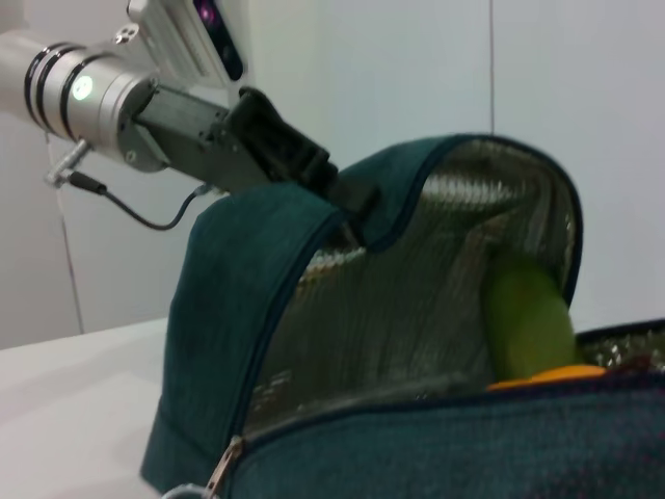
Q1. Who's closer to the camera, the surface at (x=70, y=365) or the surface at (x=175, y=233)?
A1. The surface at (x=70, y=365)

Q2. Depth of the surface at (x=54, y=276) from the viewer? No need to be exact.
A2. 147 cm

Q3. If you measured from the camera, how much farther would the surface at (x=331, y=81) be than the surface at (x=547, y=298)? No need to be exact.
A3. 63 cm

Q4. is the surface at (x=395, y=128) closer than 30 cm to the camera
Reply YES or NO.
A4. NO

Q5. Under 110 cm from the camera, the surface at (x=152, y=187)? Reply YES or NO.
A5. NO

